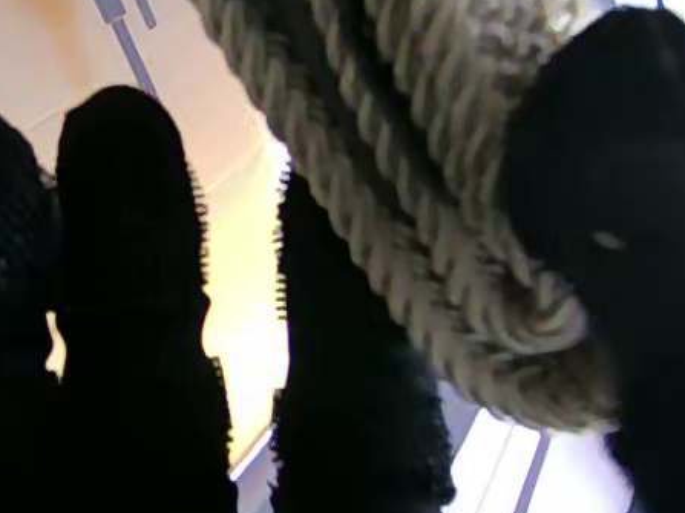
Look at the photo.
Measured from the camera, pixel (5,261) is 9 centimeters away.
Measured from the camera, pixel (253,164) is 60 centimeters away.
Measured from the camera, pixel (363,368) is 11 centimeters away.
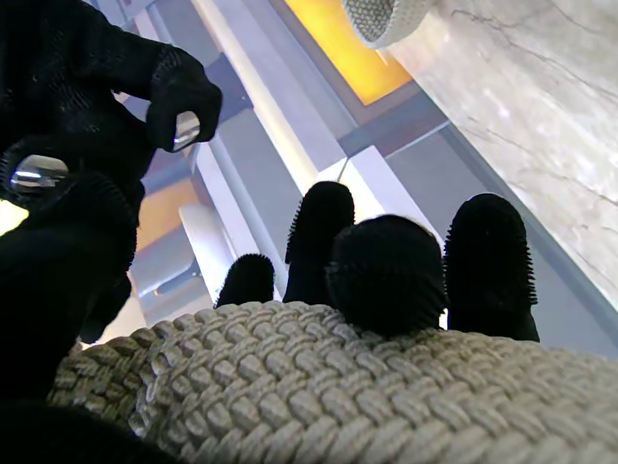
Measured from the camera, pixel (190,235) is 49 centimeters away.
Measured from the camera, pixel (128,9) is 68 centimeters away.
Measured from the camera, pixel (96,194) is 8 centimeters away.
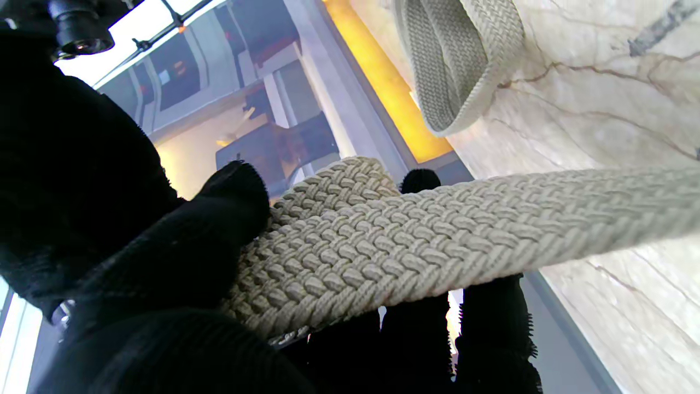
Measured from the camera, pixel (262,100) is 69 centimeters away.
Measured from the camera, pixel (149,50) is 91 centimeters away.
Measured from the camera, pixel (606,102) is 17 centimeters away.
